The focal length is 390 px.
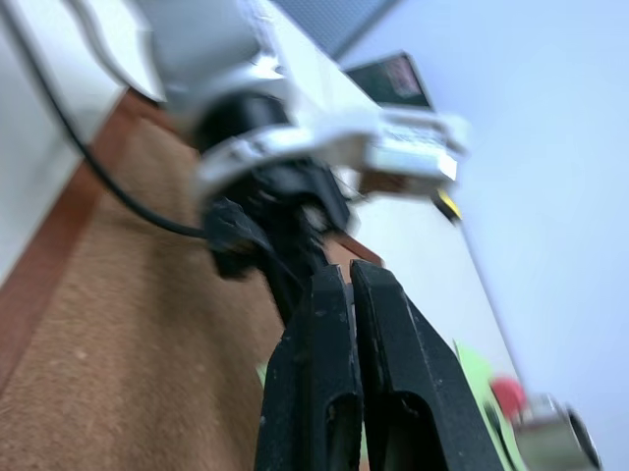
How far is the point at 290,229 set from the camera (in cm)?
15.2

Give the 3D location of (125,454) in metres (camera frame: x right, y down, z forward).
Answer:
(-0.071, 0.084, 0.147)

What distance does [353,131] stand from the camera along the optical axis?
14.7 centimetres

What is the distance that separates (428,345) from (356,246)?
1.009 ft

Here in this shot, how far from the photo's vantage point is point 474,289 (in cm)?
57.3

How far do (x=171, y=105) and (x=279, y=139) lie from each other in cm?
5.7

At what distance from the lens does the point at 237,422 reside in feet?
0.62

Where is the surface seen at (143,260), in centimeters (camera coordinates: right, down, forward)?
(-8.4, 1.3, 19.6)

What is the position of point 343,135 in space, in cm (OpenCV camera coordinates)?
(1.3, -3.8, 14.8)

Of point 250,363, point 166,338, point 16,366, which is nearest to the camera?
point 16,366

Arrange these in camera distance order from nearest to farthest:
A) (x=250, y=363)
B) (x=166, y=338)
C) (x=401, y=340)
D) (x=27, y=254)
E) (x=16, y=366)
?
(x=401, y=340) → (x=16, y=366) → (x=27, y=254) → (x=166, y=338) → (x=250, y=363)

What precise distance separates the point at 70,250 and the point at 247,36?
12.1cm

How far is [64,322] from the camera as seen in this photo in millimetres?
155

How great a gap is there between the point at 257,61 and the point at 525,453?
494 millimetres

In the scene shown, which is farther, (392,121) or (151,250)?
(151,250)

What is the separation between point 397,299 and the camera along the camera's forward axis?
77 millimetres

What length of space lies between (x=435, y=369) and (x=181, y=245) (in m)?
0.18

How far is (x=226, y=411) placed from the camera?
0.19m

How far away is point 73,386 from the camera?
5.77 inches

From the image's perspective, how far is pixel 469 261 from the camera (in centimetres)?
62.4

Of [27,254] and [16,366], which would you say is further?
[27,254]
